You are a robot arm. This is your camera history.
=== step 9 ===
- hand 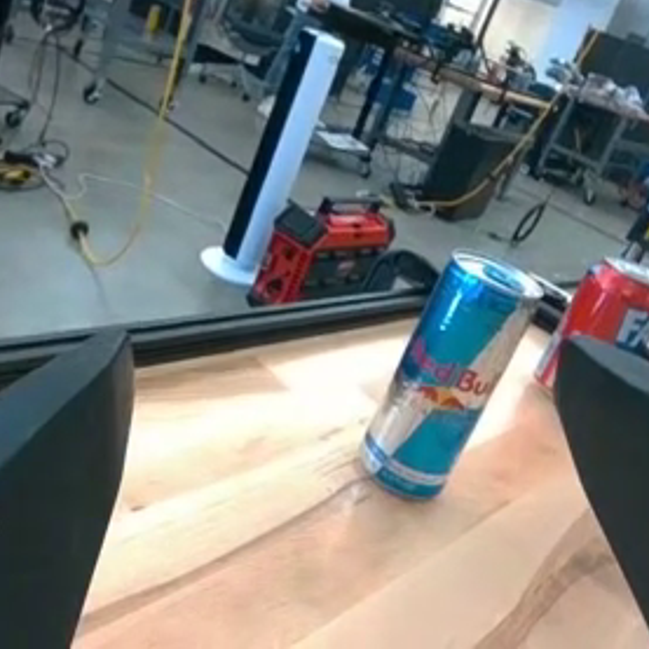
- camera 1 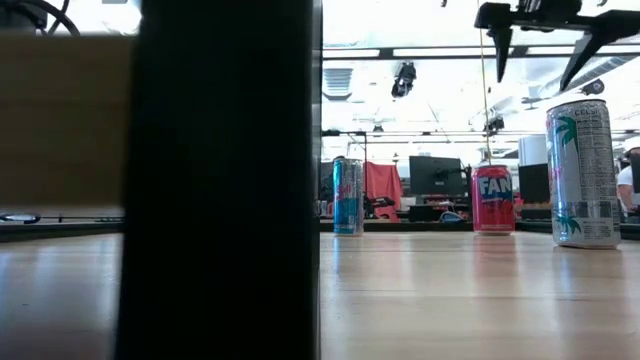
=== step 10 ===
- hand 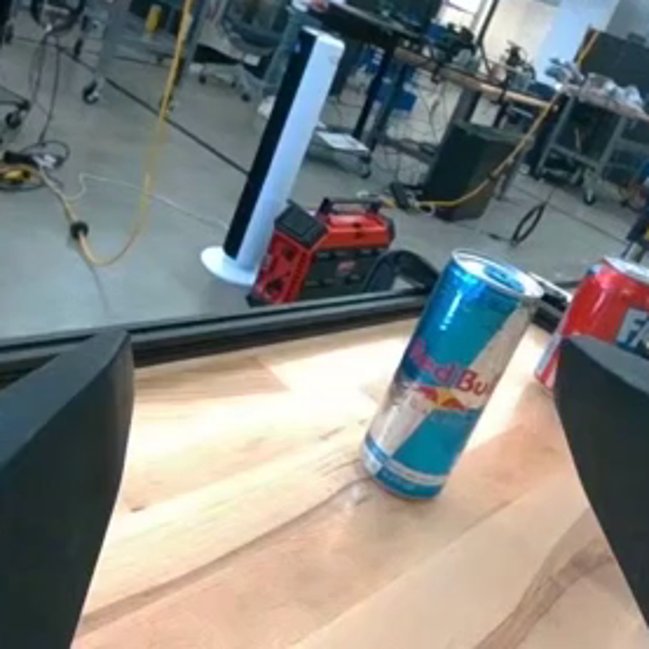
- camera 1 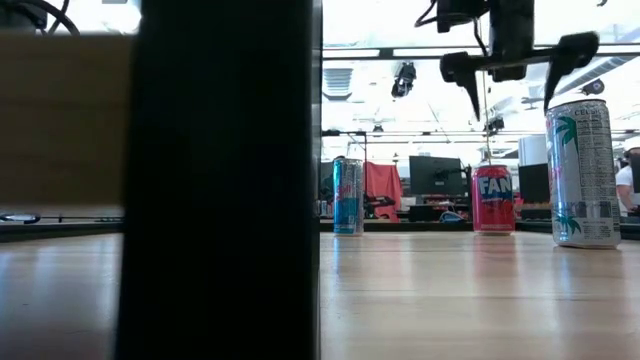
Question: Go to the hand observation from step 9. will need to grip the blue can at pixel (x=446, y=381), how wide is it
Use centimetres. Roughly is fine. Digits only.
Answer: 5

